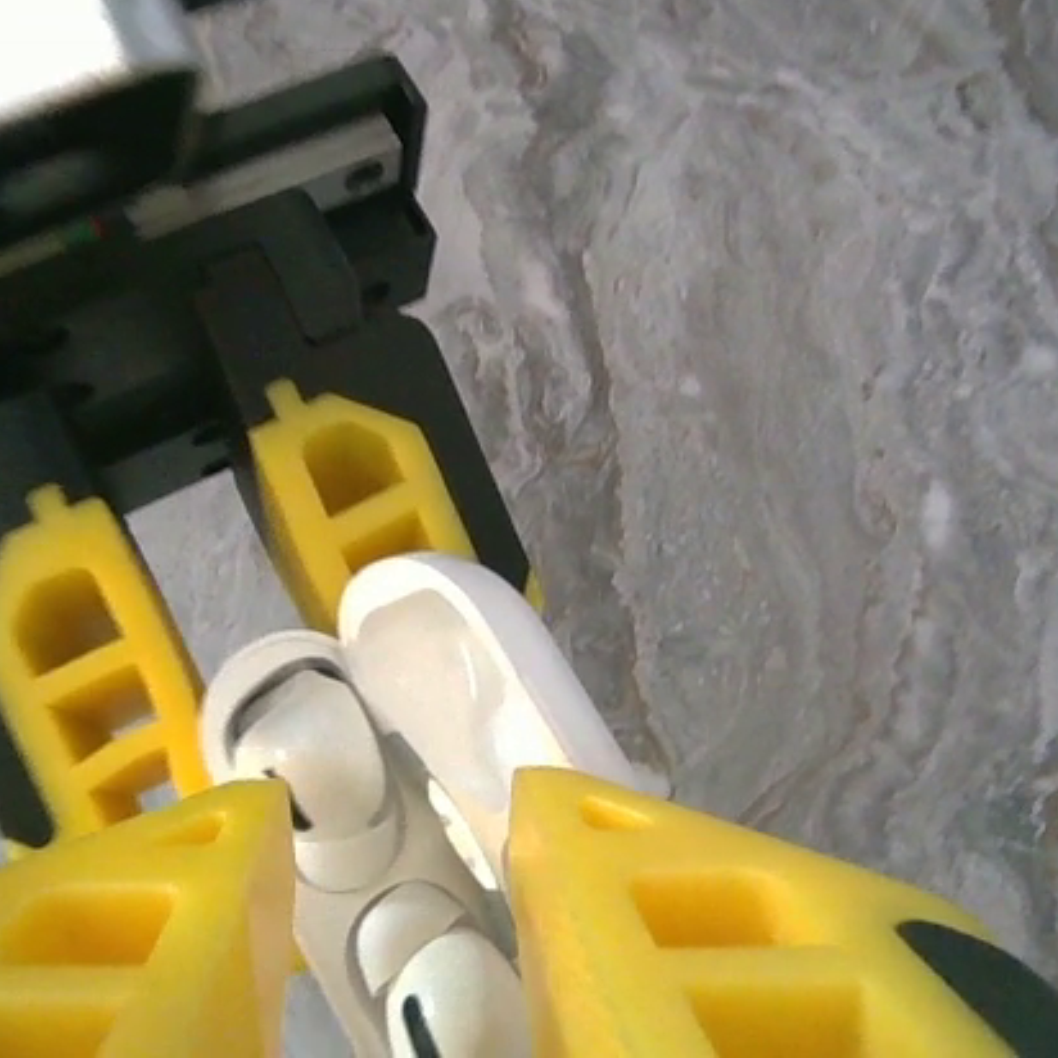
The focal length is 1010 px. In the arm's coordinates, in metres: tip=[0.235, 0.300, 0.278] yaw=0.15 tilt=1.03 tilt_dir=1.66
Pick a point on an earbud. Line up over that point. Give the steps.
Earbud: at (458, 995)
Spot straight below the gripper: (389, 852)
Offset right in the picture ≈ 0.007 m
Offset up in the picture ≈ -0.014 m
Picture right, in the arm's axes = (cos(yaw), sin(yaw)) = (cos(0.15), sin(0.15)) = (0.989, 0.149)
Picture up, in the arm's axes = (-sin(yaw), cos(yaw)) = (-0.149, 0.989)
Move = offset right * picture right + offset up * picture up = 0.007 * (0.989, 0.149) + (-0.014) * (-0.149, 0.989) = (0.009, -0.013) m
Target = tip + move = (0.235, 0.300) + (0.009, -0.013) = (0.244, 0.287) m
Length of the move = sqrt(0.009^2 + (-0.013)^2) = 0.016 m
Already lined up (within 0.02 m)? 0.016 < 0.02, so yes
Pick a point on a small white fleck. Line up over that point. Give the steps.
Small white fleck: at (938, 504)
Spot straight below the gripper: (389, 852)
Offset right in the picture ≈ 0.252 m
Offset up in the picture ≈ 0.182 m
Picture right, in the arm's axes = (cos(yaw), sin(yaw)) = (cos(0.15), sin(0.15)) = (0.989, 0.149)
Picture up, in the arm's axes = (-sin(yaw), cos(yaw)) = (-0.149, 0.989)
Move = offset right * picture right + offset up * picture up = 0.252 * (0.989, 0.149) + 0.182 * (-0.149, 0.989) = (0.222, 0.218) m
Target = tip + move = (0.235, 0.300) + (0.222, 0.218) = (0.457, 0.518) m
Length of the move = sqrt(0.222^2 + 0.218^2) = 0.311 m
Already lined up (within 0.02 m)? 0.311 >= 0.02, so no
